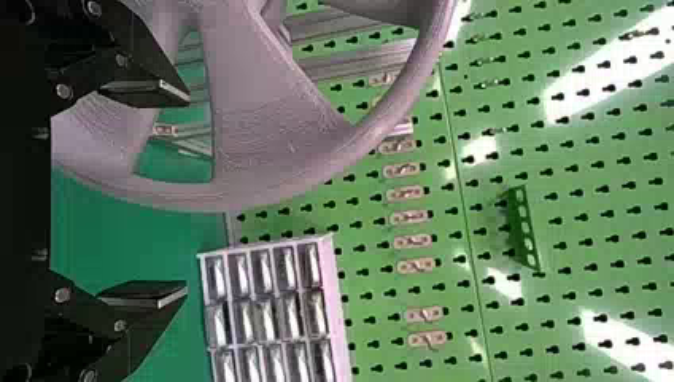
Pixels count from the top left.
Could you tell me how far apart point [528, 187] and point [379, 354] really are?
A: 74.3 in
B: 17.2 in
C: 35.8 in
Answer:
B
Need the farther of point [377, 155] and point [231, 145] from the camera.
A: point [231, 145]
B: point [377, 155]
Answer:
B
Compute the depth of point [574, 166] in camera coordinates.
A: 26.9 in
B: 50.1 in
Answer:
A
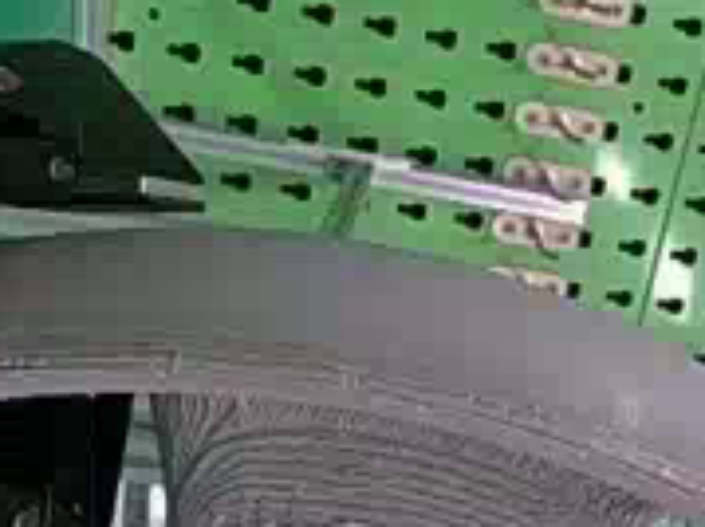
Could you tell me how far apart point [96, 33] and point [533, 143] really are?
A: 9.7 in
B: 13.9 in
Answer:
B
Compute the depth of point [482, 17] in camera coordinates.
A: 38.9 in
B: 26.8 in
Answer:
B
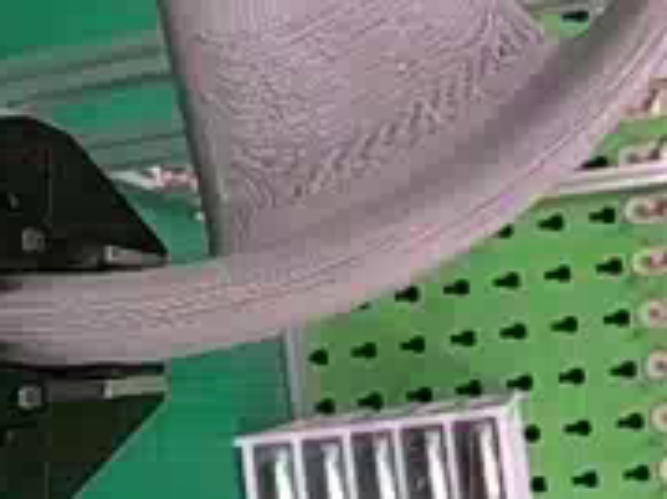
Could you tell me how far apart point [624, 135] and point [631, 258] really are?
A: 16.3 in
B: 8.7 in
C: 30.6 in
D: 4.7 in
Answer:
D
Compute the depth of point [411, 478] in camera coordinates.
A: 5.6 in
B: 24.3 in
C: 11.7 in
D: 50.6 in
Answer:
B
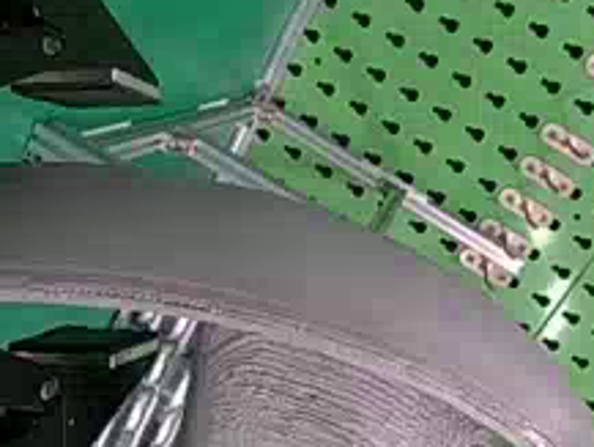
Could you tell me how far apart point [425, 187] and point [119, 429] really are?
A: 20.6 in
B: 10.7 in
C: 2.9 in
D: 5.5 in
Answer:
A
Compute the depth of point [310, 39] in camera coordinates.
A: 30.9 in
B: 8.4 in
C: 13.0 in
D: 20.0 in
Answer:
A
